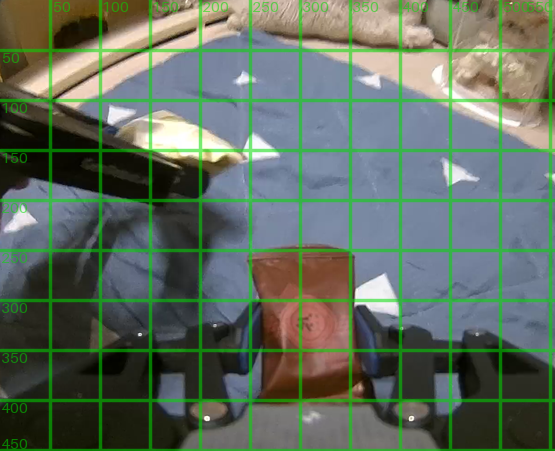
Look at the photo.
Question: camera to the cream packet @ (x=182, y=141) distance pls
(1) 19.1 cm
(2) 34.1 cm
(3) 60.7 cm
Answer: 1

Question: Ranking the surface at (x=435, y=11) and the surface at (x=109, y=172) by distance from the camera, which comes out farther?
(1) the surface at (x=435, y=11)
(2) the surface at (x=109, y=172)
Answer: 1

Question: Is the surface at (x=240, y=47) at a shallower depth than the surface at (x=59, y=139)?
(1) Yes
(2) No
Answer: 2

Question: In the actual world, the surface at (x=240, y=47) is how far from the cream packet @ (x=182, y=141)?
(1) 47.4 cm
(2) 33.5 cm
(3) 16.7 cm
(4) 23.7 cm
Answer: 2

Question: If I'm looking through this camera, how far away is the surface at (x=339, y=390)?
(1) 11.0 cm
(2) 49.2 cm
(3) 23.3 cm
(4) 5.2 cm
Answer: 1

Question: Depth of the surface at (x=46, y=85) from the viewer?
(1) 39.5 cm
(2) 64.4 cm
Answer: 1

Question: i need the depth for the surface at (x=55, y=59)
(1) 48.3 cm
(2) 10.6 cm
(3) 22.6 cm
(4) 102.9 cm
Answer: 1

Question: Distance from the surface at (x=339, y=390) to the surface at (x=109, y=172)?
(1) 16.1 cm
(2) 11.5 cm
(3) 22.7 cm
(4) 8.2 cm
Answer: 2

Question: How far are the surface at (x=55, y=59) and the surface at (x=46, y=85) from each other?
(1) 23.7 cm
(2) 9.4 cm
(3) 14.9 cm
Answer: 3

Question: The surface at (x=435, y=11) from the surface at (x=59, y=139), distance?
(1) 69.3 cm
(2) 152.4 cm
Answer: 1

